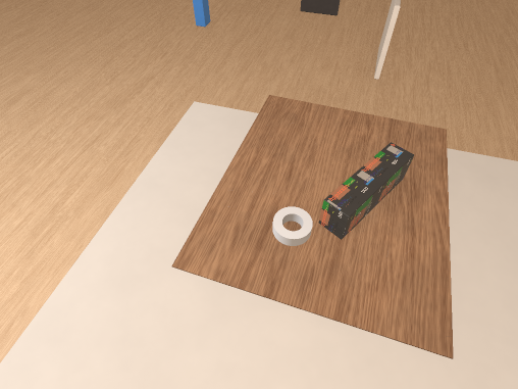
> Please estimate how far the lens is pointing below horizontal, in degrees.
50
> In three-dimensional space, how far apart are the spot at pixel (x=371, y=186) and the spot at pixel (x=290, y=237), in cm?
14
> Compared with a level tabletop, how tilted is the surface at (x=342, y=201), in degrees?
0
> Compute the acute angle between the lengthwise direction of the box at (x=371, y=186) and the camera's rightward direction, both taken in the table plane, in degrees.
44
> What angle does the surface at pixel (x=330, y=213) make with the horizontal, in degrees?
90
